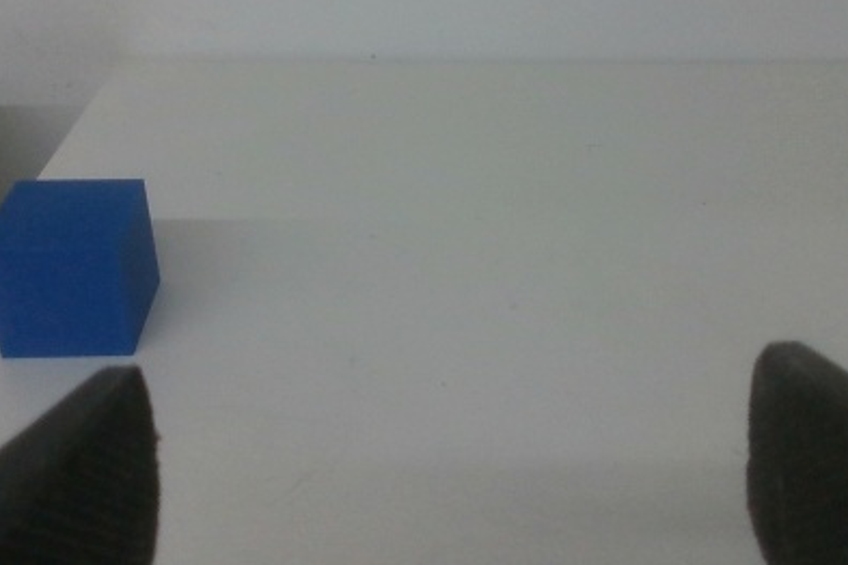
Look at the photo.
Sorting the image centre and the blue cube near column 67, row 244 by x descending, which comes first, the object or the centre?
The centre.
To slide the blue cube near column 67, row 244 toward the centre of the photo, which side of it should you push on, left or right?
Left.
